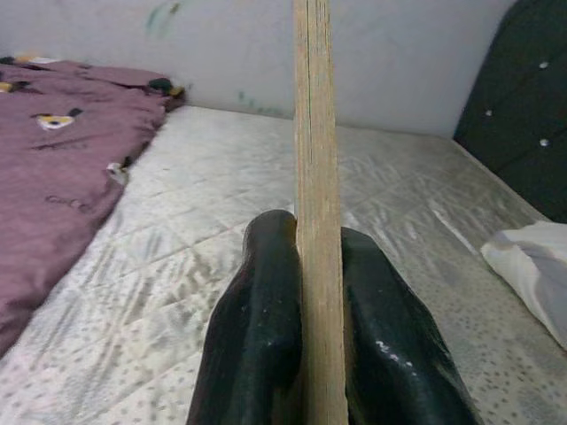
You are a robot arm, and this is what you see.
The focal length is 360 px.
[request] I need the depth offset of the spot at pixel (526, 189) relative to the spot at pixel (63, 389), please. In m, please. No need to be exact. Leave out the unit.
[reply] 0.62
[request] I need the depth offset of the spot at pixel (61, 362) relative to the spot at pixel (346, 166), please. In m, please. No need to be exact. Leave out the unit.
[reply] -0.61
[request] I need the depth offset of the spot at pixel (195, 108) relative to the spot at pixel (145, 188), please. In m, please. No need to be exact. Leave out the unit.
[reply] 0.47
